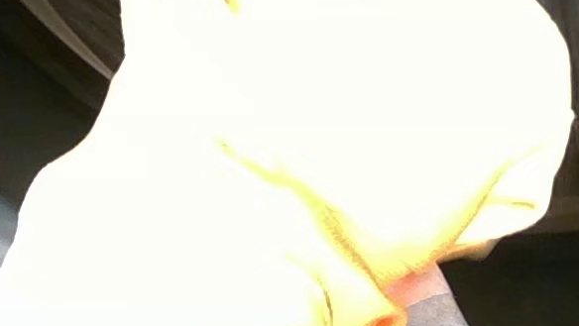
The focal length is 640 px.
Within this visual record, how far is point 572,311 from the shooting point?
12.98 inches

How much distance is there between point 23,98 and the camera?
0.349m

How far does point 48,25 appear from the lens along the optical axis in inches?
13.97

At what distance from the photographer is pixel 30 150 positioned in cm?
34.9
